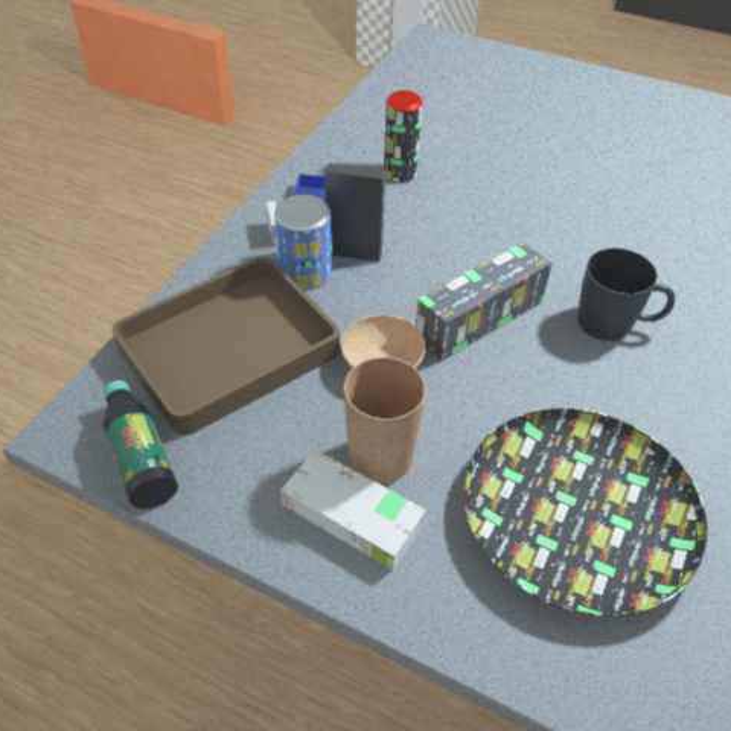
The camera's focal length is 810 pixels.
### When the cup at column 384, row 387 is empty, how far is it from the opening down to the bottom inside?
12.4 cm

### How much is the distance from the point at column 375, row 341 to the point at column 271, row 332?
13.5 cm

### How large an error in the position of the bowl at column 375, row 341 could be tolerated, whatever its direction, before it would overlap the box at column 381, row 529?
12.2 cm

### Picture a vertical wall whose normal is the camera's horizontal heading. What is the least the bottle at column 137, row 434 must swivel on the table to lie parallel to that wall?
64°

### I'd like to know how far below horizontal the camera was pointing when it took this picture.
49°

